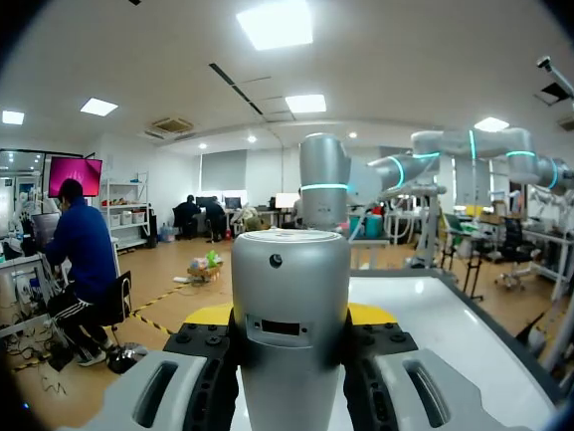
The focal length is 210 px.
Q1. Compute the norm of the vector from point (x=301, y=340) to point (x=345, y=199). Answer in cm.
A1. 38.0

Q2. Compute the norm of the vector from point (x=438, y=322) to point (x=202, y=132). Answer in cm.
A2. 497.2

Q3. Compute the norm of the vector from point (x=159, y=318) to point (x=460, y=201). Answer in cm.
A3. 587.4

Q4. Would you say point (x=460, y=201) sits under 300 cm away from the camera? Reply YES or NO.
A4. NO

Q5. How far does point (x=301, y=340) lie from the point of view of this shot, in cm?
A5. 6.9

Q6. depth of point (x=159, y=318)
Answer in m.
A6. 1.534

